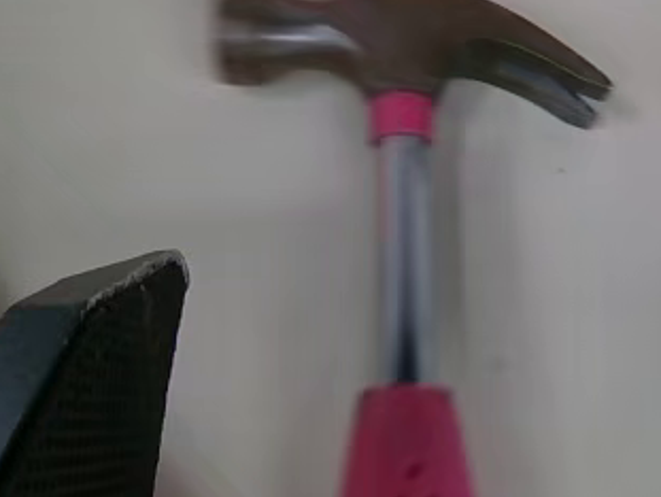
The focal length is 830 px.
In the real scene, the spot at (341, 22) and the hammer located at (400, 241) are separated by 4.2 cm, point to point.
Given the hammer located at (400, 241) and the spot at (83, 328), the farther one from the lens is the hammer located at (400, 241).
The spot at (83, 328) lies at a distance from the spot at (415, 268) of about 6.8 cm.
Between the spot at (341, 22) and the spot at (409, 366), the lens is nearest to the spot at (409, 366).
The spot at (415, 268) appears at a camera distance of 13.3 cm.
